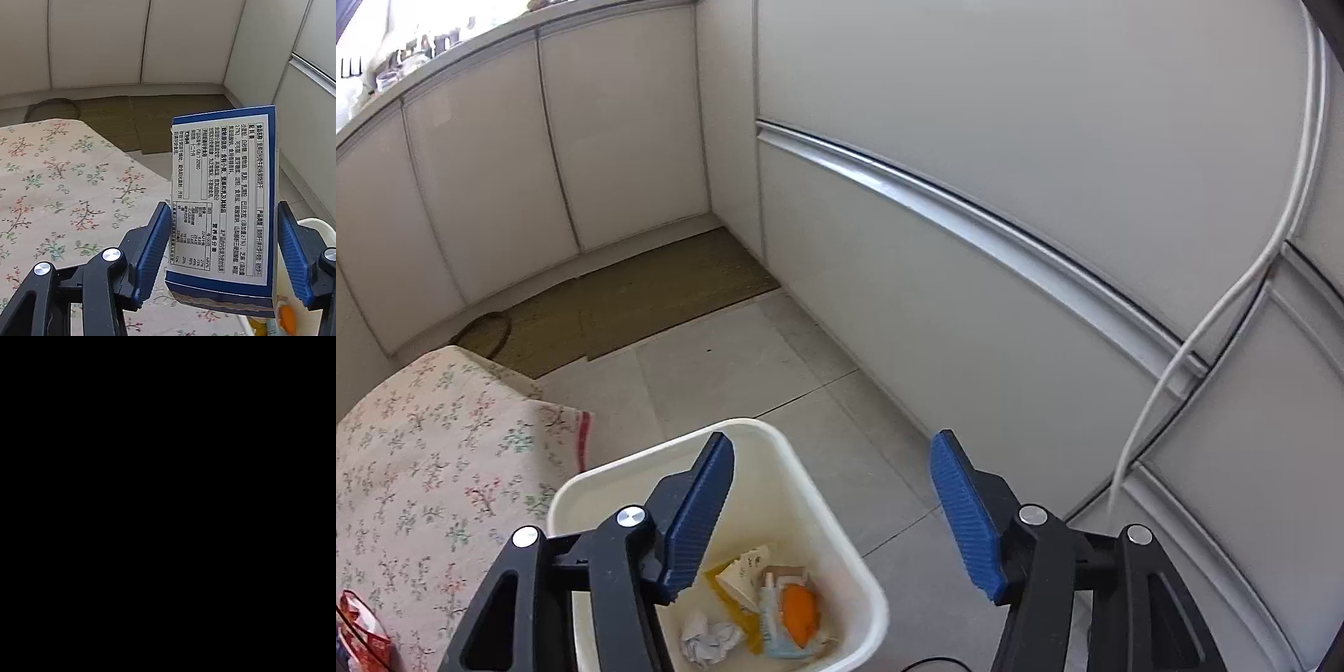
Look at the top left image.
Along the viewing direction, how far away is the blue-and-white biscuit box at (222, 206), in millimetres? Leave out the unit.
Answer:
110
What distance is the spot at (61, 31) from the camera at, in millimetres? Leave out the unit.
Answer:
775
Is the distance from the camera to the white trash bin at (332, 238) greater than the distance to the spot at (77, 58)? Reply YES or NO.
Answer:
NO
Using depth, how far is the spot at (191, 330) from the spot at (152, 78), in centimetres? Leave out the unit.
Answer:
98.3
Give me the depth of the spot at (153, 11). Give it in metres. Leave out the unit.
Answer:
0.810
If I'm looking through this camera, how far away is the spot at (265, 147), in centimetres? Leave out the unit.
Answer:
10.5
